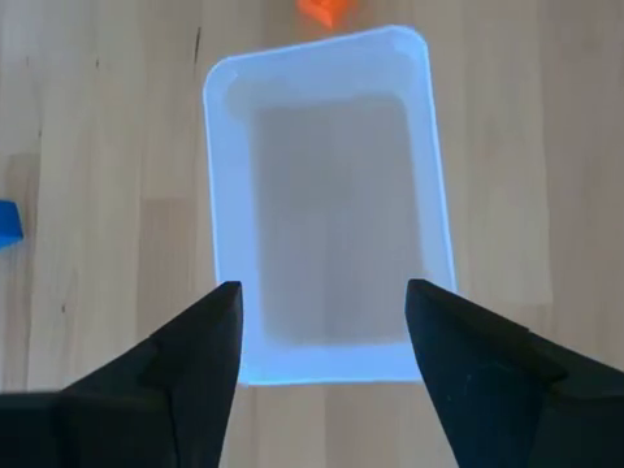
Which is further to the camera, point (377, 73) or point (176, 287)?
point (176, 287)

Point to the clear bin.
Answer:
[321, 72]

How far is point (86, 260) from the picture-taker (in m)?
0.322

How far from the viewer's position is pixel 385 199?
0.946 ft

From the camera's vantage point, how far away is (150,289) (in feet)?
1.020

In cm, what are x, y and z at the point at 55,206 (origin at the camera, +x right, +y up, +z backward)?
(-20.7, 2.3, -33.1)

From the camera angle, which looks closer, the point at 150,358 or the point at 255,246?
the point at 150,358

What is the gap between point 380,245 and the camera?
0.286 meters

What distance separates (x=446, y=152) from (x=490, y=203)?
4.3cm

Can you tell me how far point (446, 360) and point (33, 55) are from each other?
1.356ft

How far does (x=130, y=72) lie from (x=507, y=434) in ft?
1.162

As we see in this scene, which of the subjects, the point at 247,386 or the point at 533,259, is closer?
the point at 533,259

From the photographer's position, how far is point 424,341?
100 mm

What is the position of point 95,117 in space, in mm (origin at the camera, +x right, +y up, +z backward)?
(-175, 94, -332)

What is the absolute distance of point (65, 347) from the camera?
31.8 cm

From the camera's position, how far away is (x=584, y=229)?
0.267 meters

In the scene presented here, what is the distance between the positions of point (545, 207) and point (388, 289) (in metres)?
0.110

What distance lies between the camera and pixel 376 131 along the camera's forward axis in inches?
11.55
